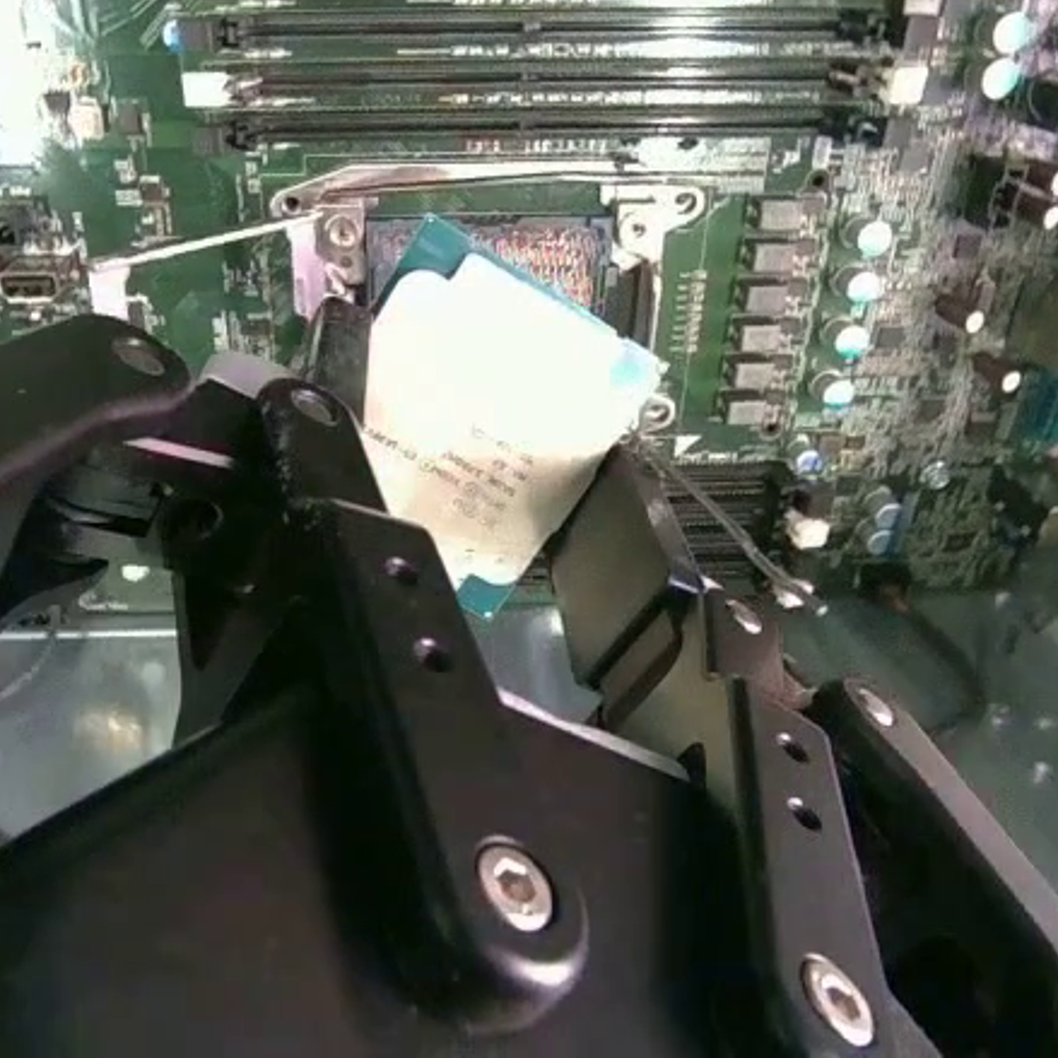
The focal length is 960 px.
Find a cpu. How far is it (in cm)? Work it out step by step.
Position in the image: (502, 422)
Edge pixels: (371, 326), (584, 492)
Apparent size = sqrt((584 - 371)^2 + (492 - 326)^2) = 270 px
Real size ≈ 4.3 cm
Distance = focal length * real size / apparent size = 960 * 4.3 / 270 = 15.3 cm
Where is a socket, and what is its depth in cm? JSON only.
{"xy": [548, 256], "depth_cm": 23.3}
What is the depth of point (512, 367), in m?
0.144
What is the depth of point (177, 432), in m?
0.107
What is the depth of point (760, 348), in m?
0.243
